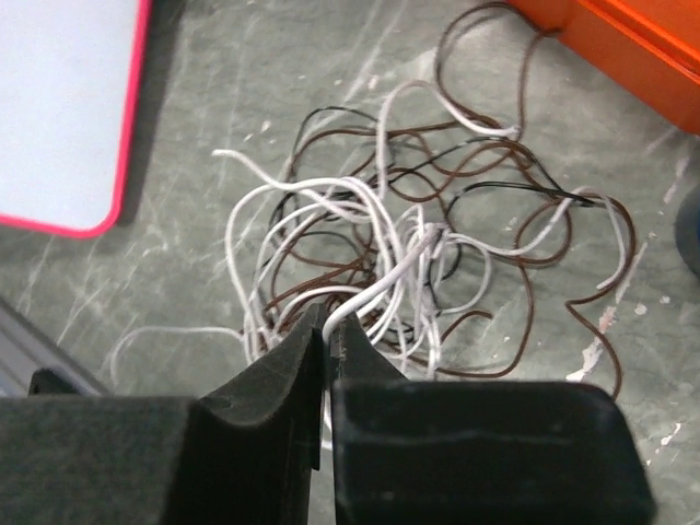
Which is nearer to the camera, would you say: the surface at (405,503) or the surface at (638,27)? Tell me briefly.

The surface at (405,503) is nearer.

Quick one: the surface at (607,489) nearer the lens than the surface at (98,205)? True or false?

True

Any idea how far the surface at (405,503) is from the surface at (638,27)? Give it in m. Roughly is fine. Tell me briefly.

Around 0.15 meters.

